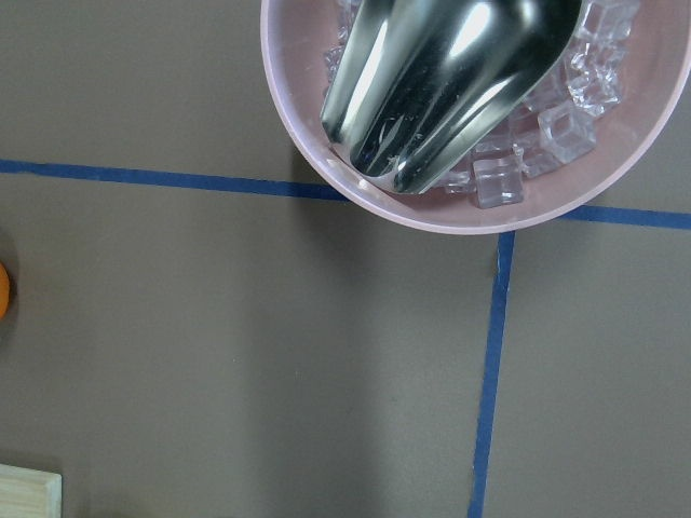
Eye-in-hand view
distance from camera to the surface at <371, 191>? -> 27.4 centimetres
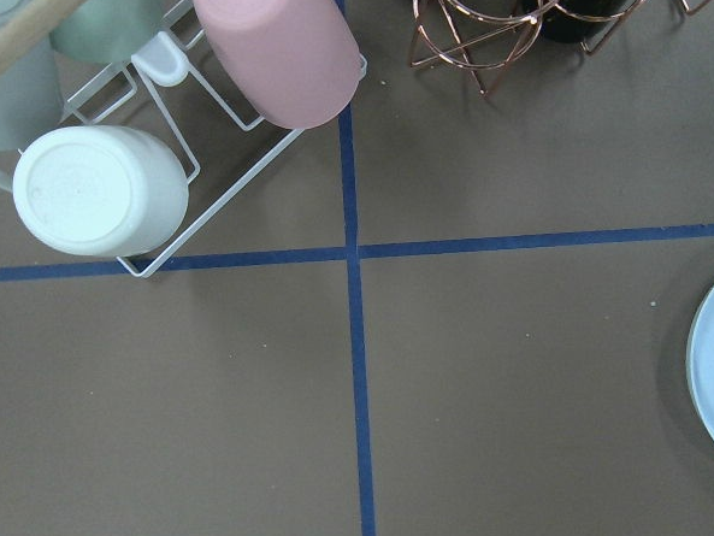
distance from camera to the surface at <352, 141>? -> 41.6 centimetres
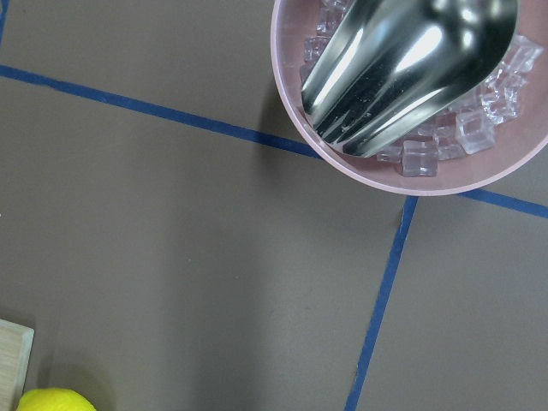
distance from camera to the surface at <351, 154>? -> 29.6 centimetres
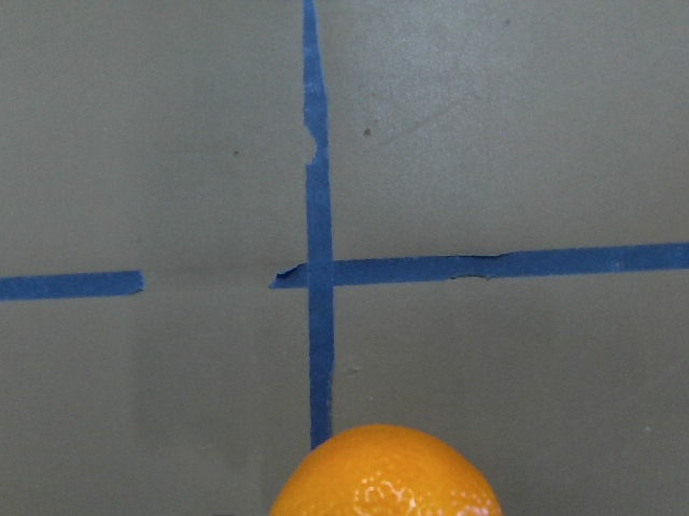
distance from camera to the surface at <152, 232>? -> 20.5 centimetres
